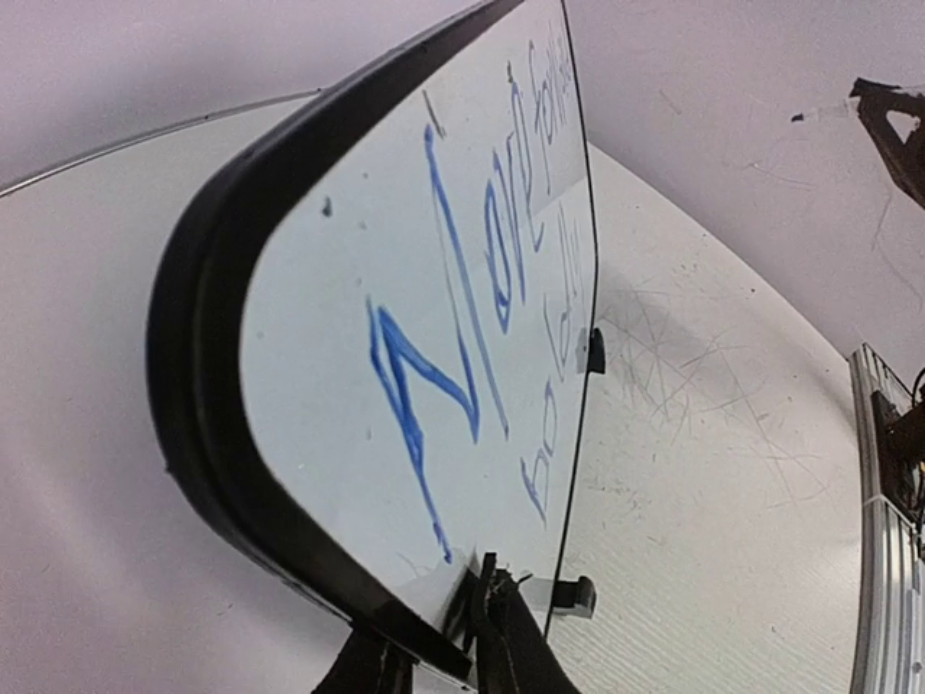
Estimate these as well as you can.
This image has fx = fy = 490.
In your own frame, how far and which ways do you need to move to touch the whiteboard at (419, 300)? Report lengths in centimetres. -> 0.5 cm to the left; 6.1 cm up; 0.5 cm forward
